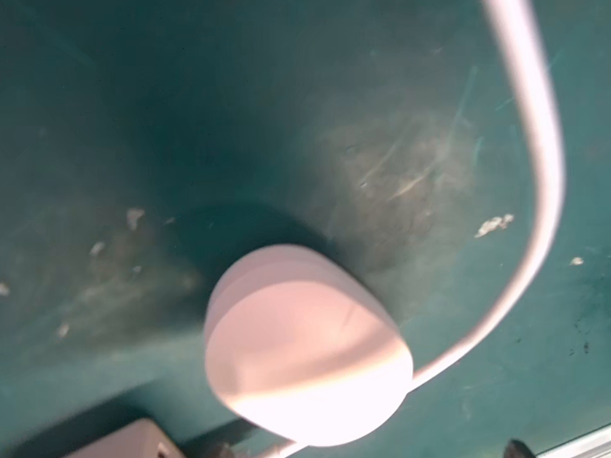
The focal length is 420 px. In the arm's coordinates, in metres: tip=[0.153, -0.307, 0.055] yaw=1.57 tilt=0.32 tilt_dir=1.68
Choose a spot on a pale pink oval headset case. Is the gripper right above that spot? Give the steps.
Pale pink oval headset case: at (305, 344)
Spot straight below the gripper: (351, 406)
Gap right in the picture ~ -0.010 m
Gap up in the picture ~ 0.017 m
Picture right, in the arm's axes = (cos(yaw), sin(yaw)) = (cos(1.57), sin(1.57)) = (0.001, 1.000)
Picture up, in the arm's axes = (-sin(yaw), cos(yaw)) = (-1.000, 0.001)
Move = gap right * picture right + gap up * picture up = -0.010 * (0.001, 1.000) + 0.017 * (-1.000, 0.001) = (-0.017, -0.010) m
Target = tip + move = (0.153, -0.307) + (-0.017, -0.010) = (0.136, -0.317) m
Distance to move = sqrt((-0.017)**2 + (-0.010)**2) = 0.01972 m
Lined up (within 0.02 m)? 0.01972 < 0.02, so yes
